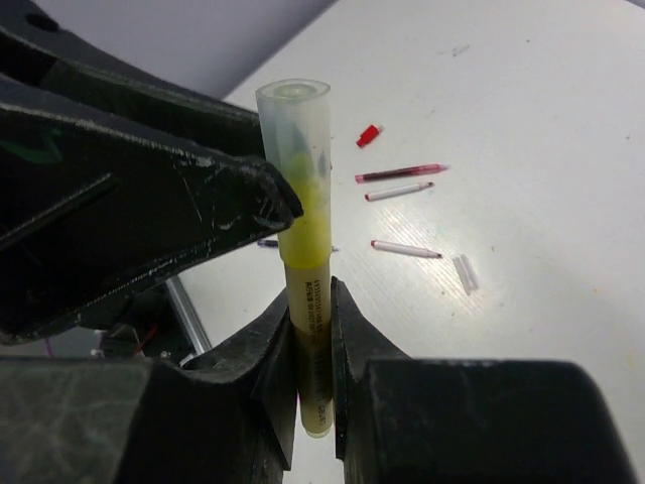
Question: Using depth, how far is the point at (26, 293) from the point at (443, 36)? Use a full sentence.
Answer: The direct distance between the point at (26, 293) and the point at (443, 36) works out to 618 mm.

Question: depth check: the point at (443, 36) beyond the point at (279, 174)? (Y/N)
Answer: Y

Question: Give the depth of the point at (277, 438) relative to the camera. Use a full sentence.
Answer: The point at (277, 438) has a depth from the camera of 86 mm.

